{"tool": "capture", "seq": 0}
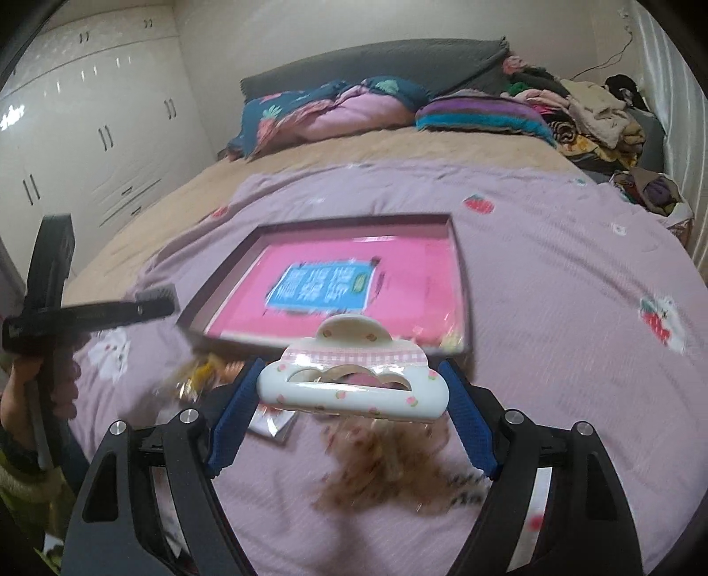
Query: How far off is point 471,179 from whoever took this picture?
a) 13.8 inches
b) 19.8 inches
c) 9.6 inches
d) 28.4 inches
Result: b
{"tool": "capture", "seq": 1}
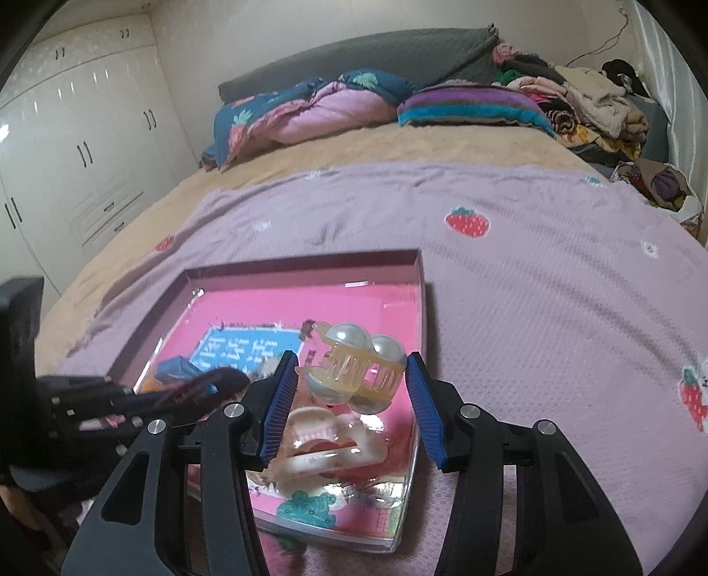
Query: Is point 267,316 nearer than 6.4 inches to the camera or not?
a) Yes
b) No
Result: b
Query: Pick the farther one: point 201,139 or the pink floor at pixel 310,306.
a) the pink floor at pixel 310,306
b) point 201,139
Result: b
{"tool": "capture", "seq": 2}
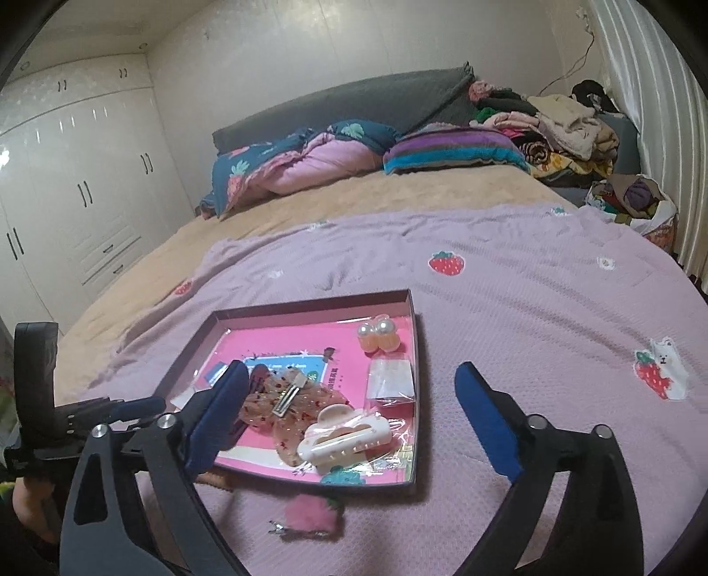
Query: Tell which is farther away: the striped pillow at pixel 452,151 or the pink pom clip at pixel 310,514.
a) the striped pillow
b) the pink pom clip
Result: a
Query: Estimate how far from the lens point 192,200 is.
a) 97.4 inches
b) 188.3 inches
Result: a
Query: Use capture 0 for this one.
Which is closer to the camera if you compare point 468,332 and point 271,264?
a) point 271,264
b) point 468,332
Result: b
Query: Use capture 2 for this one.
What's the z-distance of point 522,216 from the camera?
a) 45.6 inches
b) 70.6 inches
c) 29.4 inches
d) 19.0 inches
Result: d
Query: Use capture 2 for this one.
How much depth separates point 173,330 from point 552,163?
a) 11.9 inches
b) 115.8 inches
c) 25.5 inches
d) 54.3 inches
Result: c
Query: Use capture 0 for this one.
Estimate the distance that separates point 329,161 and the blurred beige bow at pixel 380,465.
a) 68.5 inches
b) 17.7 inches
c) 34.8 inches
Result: c
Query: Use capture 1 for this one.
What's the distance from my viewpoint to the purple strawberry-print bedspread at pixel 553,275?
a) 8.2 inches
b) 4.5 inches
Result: a
